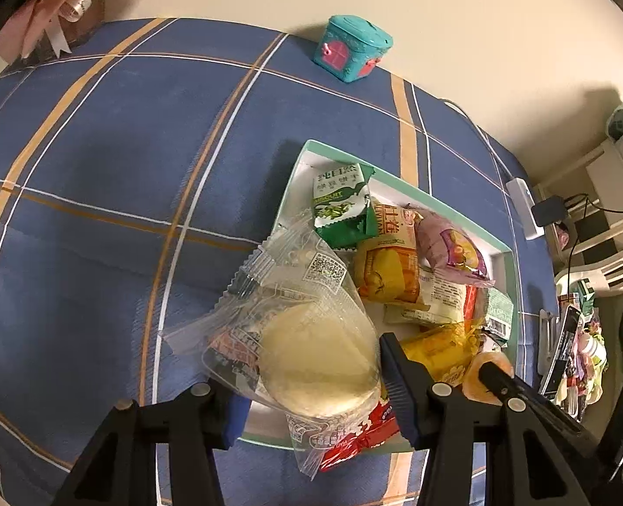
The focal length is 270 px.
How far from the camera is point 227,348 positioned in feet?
0.31

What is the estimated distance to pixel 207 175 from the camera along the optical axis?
0.20 m

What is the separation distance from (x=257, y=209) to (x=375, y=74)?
336 mm

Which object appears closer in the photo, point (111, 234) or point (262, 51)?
point (111, 234)

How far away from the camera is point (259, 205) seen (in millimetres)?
211

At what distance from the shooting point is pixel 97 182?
0.17m

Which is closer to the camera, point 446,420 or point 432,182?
point 446,420

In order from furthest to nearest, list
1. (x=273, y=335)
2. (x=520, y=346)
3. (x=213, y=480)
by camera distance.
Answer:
1. (x=520, y=346)
2. (x=273, y=335)
3. (x=213, y=480)

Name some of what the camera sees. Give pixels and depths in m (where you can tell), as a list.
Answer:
- pink bouquet (58, 11)
- clear wrapper (314, 363)
- blue plaid cloth (101, 189): 0.169 m
- green-rimmed tray (436, 208): 0.254 m

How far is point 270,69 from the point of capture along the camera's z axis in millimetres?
276

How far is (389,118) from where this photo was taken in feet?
1.03

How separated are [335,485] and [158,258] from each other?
0.723ft

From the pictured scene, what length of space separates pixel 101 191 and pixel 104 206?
16 millimetres

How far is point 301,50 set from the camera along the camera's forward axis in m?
0.32

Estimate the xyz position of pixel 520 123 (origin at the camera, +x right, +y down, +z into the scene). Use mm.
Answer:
(448, -293, 398)

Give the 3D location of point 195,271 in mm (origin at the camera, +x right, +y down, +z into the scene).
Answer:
(-83, 12, 178)

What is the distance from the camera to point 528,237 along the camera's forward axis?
1.197ft

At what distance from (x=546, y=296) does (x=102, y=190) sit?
2.119ft
